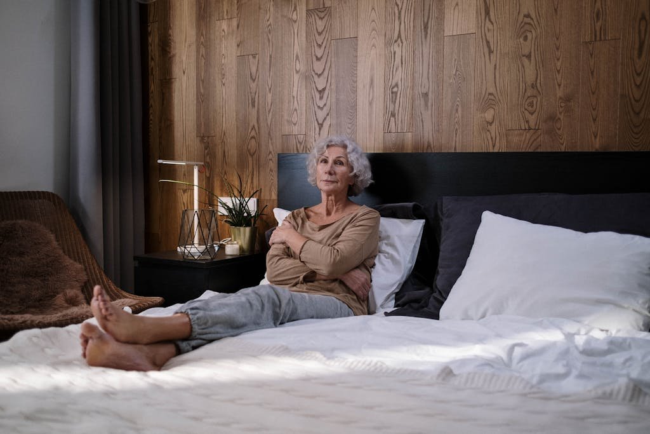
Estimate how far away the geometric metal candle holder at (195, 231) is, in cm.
271.5
